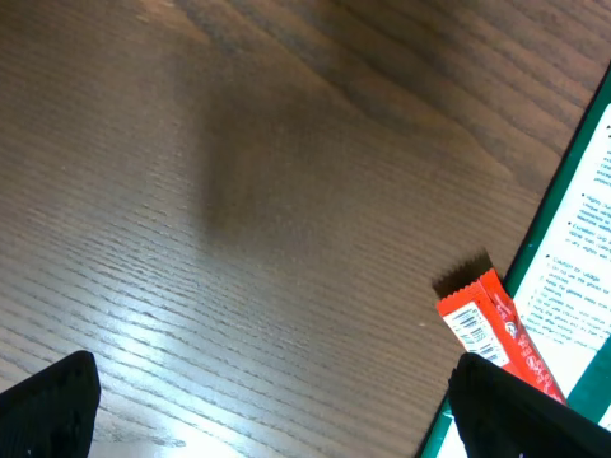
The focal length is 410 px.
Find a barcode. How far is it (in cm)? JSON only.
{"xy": [467, 323], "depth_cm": 19.2}
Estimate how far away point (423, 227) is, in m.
0.202
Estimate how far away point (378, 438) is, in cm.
21.1
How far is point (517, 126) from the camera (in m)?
0.200
